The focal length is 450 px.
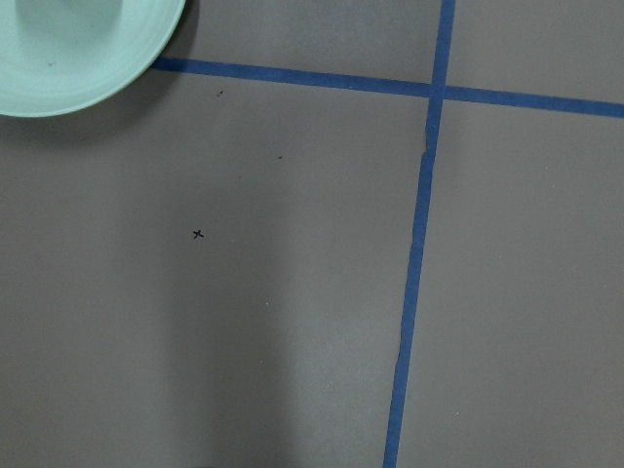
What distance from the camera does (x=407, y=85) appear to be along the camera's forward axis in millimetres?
331

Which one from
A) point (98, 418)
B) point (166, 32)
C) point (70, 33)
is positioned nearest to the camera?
point (166, 32)

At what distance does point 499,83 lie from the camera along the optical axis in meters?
0.33

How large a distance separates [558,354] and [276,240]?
0.23 meters

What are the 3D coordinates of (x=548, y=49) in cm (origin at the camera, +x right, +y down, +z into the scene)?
(17.1, -13.4, 32.8)

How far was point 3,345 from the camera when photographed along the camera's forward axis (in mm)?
352

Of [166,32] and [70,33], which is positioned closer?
[166,32]

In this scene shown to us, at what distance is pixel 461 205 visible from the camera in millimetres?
336

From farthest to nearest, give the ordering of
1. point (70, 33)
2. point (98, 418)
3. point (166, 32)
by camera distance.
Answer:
1. point (98, 418)
2. point (70, 33)
3. point (166, 32)

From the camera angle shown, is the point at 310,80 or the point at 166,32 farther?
the point at 310,80

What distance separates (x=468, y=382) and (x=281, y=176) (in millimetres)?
212

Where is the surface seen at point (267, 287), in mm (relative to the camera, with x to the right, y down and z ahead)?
(-35, 42, 344)

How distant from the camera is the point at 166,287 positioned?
1.135 ft

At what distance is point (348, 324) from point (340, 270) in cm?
4.2

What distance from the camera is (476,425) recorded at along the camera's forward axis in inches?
13.67

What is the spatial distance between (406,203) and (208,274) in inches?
6.27

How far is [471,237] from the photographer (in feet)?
1.11

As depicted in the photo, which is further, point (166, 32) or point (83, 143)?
point (83, 143)

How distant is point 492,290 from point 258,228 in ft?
0.60

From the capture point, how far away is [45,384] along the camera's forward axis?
1.158ft

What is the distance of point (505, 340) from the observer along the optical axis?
0.34 metres

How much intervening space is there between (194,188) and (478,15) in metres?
0.24

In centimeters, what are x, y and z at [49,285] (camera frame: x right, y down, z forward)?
(-20.4, 4.1, 34.8)
